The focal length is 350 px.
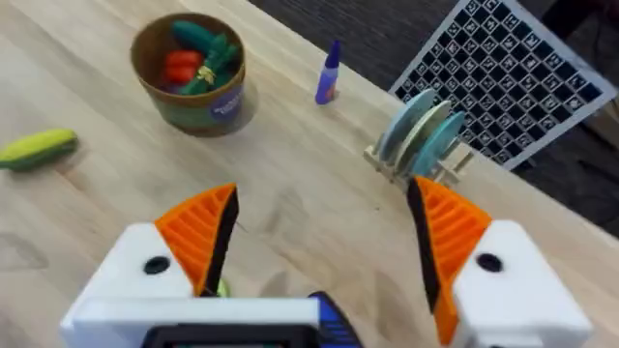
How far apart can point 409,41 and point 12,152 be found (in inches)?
78.85

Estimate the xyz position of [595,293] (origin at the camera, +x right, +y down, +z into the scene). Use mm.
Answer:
(381, 169, 478)

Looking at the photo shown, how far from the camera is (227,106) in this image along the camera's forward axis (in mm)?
469

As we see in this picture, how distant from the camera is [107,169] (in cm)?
46.7

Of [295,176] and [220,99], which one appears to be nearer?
[220,99]

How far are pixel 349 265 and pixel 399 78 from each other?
57.33 inches

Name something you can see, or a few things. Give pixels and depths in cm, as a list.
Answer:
- disc rack (420, 135): 43.6 cm
- brown bucket (193, 101): 42.9 cm
- purple pen (329, 72): 50.5 cm
- yellow-green vegetable (40, 150): 44.0 cm

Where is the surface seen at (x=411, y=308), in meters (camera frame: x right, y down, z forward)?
(0.121, 0.174, 0.439)

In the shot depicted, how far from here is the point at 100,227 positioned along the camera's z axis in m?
0.43

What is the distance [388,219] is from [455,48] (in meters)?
1.25

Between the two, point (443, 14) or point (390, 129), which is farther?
point (443, 14)

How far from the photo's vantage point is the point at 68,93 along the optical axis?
0.51 meters

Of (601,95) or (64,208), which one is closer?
(64,208)

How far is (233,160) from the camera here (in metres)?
0.50

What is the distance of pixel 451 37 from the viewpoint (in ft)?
4.86

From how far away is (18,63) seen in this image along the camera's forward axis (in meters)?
0.52

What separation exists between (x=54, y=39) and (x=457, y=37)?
139.6 cm

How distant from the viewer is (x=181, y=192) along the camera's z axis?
46.6 centimetres
